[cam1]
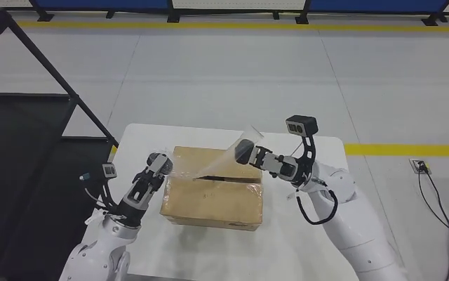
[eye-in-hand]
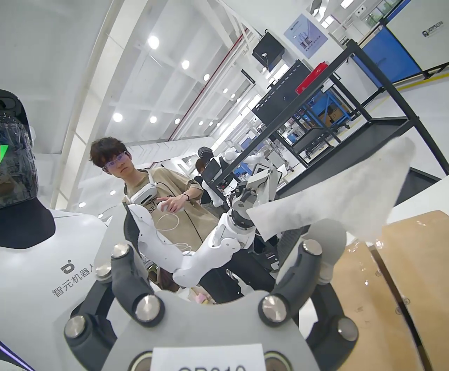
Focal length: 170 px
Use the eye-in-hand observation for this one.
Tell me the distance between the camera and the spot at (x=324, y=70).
22.9 inches
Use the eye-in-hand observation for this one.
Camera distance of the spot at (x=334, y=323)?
2.6 inches
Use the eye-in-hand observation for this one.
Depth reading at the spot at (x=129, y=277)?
2.6 inches
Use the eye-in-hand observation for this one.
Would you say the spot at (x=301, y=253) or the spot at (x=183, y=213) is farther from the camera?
the spot at (x=183, y=213)
